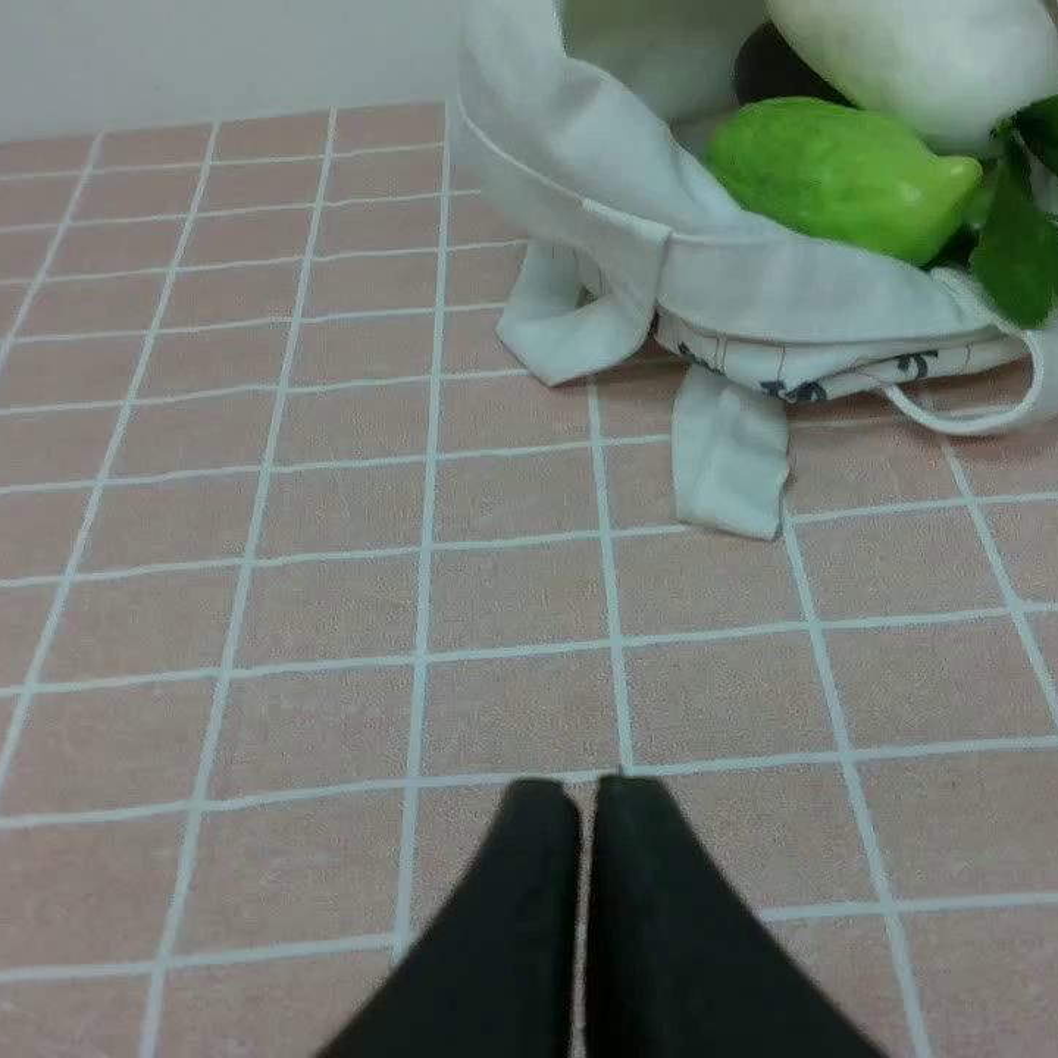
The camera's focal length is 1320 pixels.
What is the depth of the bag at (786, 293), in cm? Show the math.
Physical size ≈ 17.6 cm
Opposite edges: (450, 121), (1036, 421)
Size in the image = √((1036 - 450)² + (421 - 121)²) = 658 px
Depth = focal length · physical size / size in the image = 1320 · 17.6 / 658 = 35.3 cm
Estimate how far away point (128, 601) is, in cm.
34.4
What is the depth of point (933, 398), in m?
0.37
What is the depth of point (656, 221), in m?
0.32
